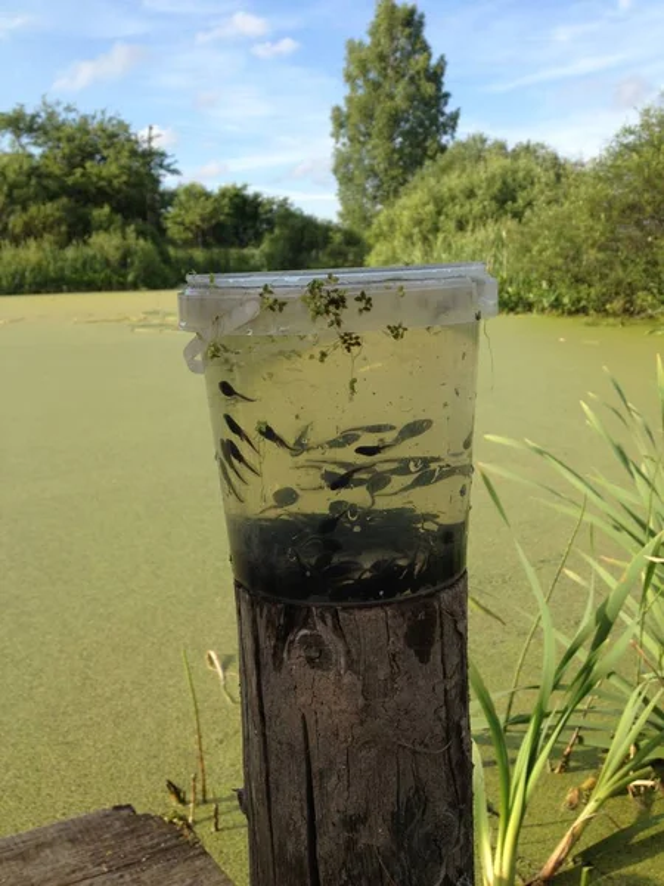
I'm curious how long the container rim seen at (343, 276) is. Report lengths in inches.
4.8 in
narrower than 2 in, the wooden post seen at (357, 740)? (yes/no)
No
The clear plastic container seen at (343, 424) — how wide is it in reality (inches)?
5.3 in
